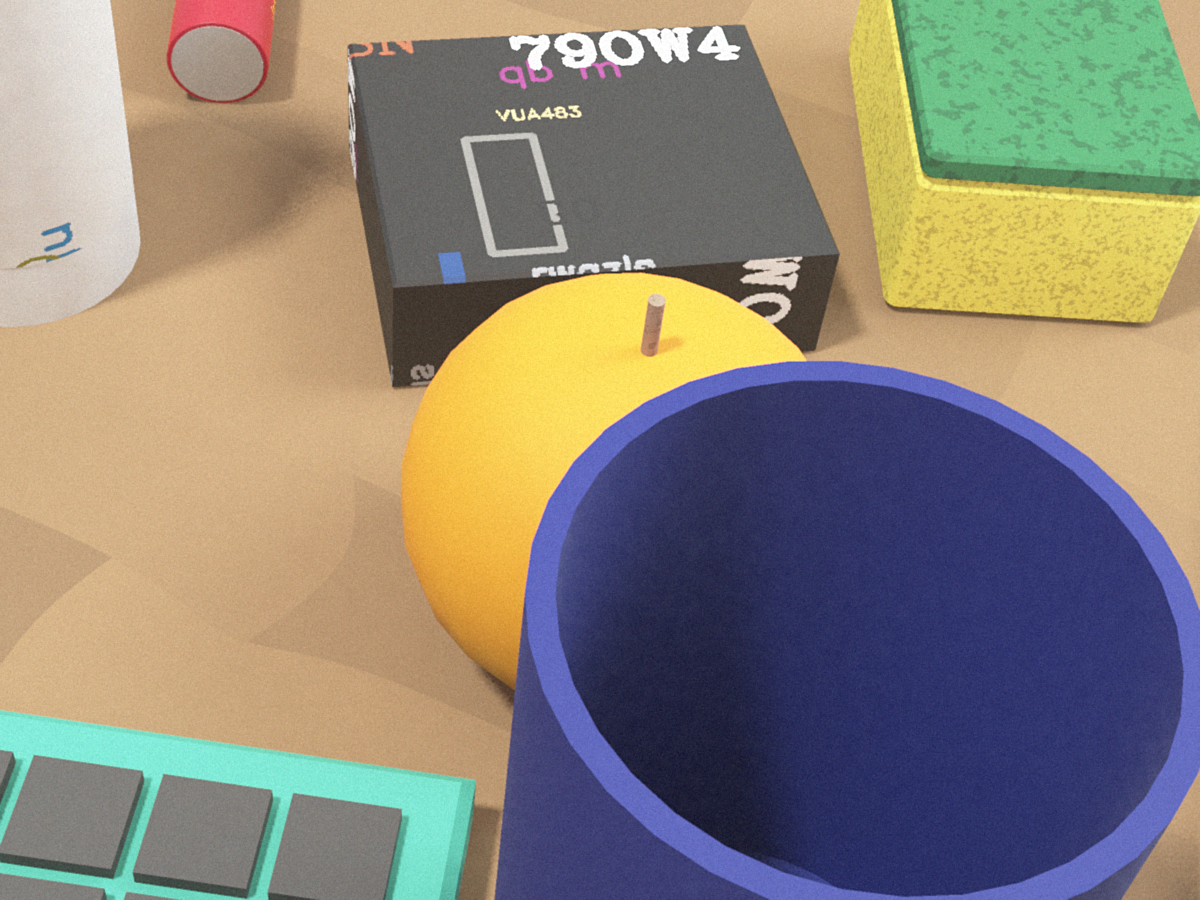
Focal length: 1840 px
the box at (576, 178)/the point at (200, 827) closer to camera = the point at (200, 827)
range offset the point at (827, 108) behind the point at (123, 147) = 7.1 cm
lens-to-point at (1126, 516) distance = 19.5 cm
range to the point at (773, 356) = 27.3 cm
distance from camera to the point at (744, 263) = 33.7 cm
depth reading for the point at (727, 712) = 25.4 cm
